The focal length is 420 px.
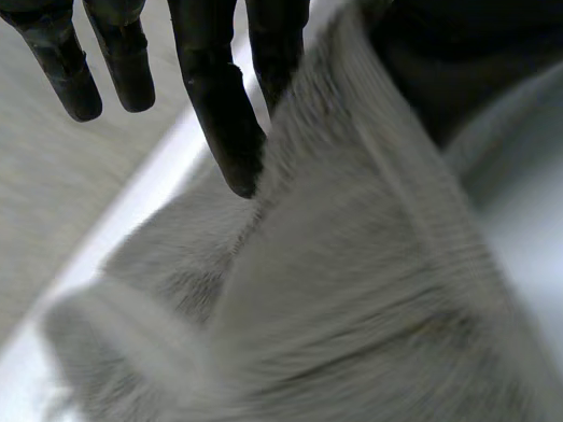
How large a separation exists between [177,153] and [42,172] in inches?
7.63

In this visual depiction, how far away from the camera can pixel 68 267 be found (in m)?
0.580

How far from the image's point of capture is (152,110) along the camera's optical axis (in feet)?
2.255

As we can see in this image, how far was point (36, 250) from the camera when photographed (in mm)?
573

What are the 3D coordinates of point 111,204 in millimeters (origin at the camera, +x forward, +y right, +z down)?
(641, -263, -11)

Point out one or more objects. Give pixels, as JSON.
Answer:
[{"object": "towel", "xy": [348, 325]}]

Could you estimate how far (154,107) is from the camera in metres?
0.689

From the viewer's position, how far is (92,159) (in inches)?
24.61

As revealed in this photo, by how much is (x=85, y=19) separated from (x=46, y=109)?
149mm

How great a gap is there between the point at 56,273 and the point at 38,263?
0.029 m

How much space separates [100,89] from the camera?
24.99 inches

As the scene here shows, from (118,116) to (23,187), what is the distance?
0.177 metres

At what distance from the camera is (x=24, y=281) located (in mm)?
561

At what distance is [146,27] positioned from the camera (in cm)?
68.5

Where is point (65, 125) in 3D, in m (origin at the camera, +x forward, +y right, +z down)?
(0.603, -0.314, -0.124)
